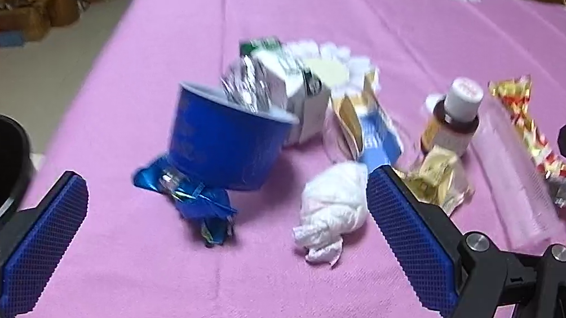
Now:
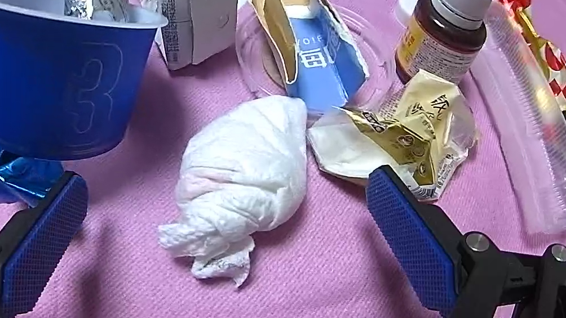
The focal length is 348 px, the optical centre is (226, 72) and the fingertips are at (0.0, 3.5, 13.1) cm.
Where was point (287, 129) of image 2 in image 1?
[358, 179]
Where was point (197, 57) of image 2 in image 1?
[302, 138]
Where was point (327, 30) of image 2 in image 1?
[379, 123]
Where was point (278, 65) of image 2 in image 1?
[350, 144]
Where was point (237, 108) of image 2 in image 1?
[330, 168]
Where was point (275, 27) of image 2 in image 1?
[348, 121]
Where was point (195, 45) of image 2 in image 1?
[302, 131]
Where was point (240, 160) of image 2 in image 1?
[337, 192]
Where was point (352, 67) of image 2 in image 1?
[393, 146]
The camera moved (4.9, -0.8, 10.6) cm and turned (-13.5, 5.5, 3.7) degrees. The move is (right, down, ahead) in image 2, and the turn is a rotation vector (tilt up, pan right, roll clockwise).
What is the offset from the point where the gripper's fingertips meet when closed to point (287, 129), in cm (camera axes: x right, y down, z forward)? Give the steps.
Same point in image 1: (358, 179)
Lens distortion: too large to triangulate
Estimated depth ≈ 13.6 cm
Right of the camera = (x − centre x) × depth ÷ focal length = (287 − 226) × 13.6 ÷ 348 = 2.4 cm
Down from the camera = (y − centre y) × depth ÷ focal length = (129 − 72) × 13.6 ÷ 348 = 2.2 cm
Offset = (right, down, depth) − fingertips = (2.4, 2.2, 13.6) − (0.0, 3.5, 13.1) = (2.4, -1.3, 0.5) cm
Would closing now pinch that exact spot? maybe
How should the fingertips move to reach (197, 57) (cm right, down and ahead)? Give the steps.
Same point in image 1: (302, 138)
Lens distortion: small
Without the rotation = (302, 138) rotated by (13.5, -5.5, -3.7) degrees = (268, 51)
Disparity in x = 268 − 197 = 71 px
Pixels from centre = 268 − 226 = 42 px
Depth = (focal length × move right − pixels from centre × move ahead) ÷ disparity = (348 × 4.9 − 42 × 10.6) ÷ 71 = (1705.2 − 445.2) ÷ 71 = 1260 ÷ 71 = 17.7 cm
Right of the camera = (x − centre x) × depth ÷ focal length = (197 − 226) × 17.7 ÷ 348 = -1.5 cm
Down from the camera = (y − centre y) × depth ÷ focal length = (57 − 72) × 17.7 ÷ 348 = -0.8 cm
Offset = (right, down, depth) − fingertips = (-1.5, -0.8, 17.7) − (0.0, 3.5, 13.1) = (-1.5, -4.3, 4.6) cm
Would closing now pinch that exact spot? no
